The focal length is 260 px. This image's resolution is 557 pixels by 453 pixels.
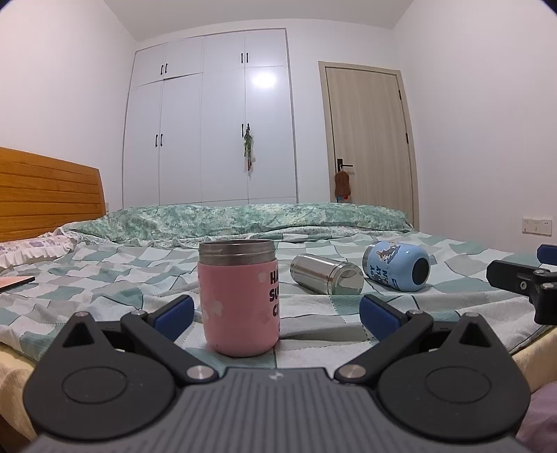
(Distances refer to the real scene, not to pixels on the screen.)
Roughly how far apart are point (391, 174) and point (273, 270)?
7.805 ft

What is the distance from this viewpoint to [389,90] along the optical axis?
219.8 cm

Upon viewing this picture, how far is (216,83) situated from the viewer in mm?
2155

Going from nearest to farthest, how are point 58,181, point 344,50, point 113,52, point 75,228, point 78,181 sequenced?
point 75,228
point 58,181
point 78,181
point 113,52
point 344,50

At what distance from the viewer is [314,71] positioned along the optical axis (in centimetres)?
217.3

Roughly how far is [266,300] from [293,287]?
0.754ft

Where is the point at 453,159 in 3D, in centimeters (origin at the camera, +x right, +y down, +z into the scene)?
(143.3, -59.5, 169.1)

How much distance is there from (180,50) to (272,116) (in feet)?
4.252

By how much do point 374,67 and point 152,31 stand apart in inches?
95.73

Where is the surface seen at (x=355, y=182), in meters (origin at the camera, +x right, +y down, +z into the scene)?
(0.718, -0.457, 2.266)

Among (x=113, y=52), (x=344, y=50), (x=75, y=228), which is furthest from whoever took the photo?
(x=344, y=50)

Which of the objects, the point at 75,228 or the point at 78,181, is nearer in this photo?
the point at 75,228

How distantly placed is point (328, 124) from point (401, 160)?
31.22 inches

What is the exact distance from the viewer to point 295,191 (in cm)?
225.7

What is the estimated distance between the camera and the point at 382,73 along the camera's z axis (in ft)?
7.152

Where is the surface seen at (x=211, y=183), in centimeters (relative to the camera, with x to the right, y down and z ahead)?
(-57.5, -43.6, 223.2)

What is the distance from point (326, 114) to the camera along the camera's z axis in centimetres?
221.1

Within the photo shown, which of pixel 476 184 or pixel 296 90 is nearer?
pixel 476 184

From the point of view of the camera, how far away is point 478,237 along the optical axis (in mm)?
1486

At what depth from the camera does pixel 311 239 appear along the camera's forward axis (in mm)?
1022

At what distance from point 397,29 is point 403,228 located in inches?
99.44

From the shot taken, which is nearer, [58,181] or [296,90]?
[58,181]

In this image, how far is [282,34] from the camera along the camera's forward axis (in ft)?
6.971
